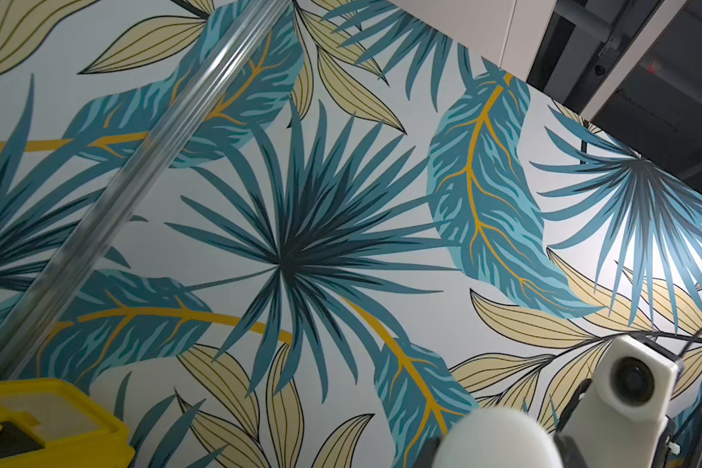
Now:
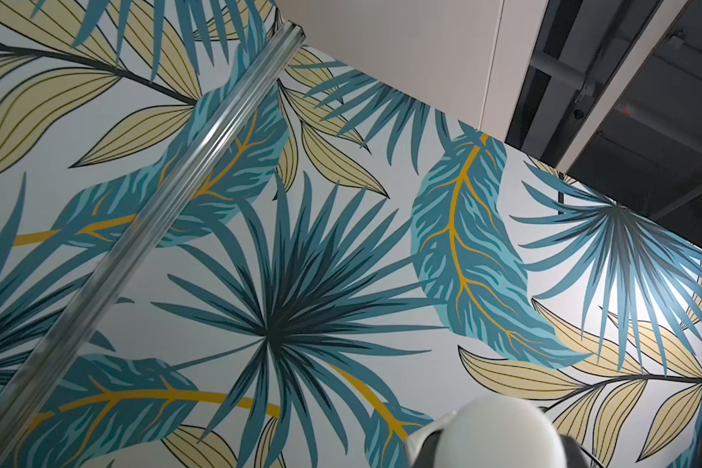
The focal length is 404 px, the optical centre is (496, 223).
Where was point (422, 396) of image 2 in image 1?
[432, 335]
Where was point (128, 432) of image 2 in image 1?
[145, 347]
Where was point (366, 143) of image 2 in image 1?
[384, 74]
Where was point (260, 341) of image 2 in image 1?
[273, 269]
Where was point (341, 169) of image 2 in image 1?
[357, 100]
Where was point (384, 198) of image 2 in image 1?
[401, 134]
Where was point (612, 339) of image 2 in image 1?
[626, 294]
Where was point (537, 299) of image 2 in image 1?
[552, 249]
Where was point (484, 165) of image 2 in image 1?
[506, 107]
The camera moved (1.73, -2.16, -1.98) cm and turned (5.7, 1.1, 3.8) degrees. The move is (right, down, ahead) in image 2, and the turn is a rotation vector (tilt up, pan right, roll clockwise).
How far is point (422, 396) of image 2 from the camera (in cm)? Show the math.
In image 1: (432, 335)
Lens distortion: small, but non-square pixels can throw off triangulation
Estimated depth ≈ 66.7 cm
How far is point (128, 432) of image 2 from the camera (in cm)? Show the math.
In image 1: (145, 347)
Lens distortion: small, but non-square pixels can throw off triangulation
Estimated depth ≈ 59.9 cm
